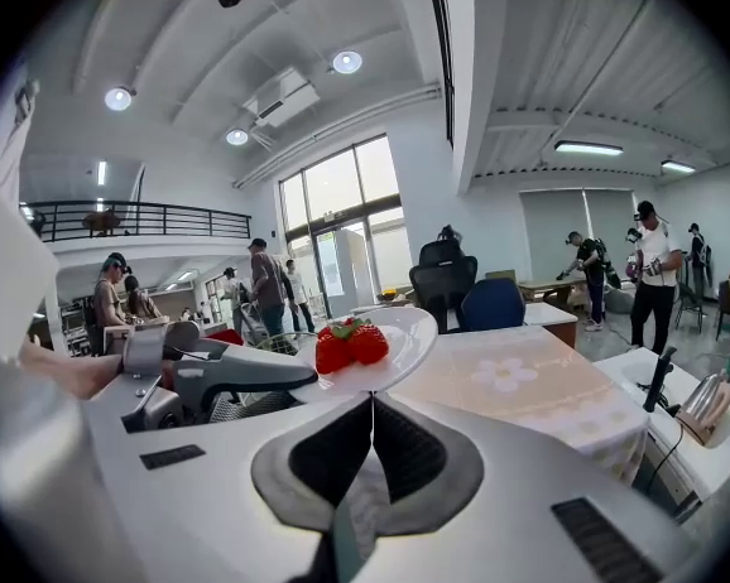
The actual distance between the surface at [489, 390] and the plate at [399, 336] is close to 0.39 m.
Looking at the plate at [399, 336] and the surface at [296, 375], the one further back is the plate at [399, 336].
The difference in camera distance, the surface at [351, 144] minus the surface at [347, 260], is 0.93 m.
The surface at [489, 390] sits 0.37 m from the camera.
The distance between the lens and the surface at [466, 181] is 2.74 m.
Along the camera's viewing axis, the surface at [508, 197] is 2.98 m out.
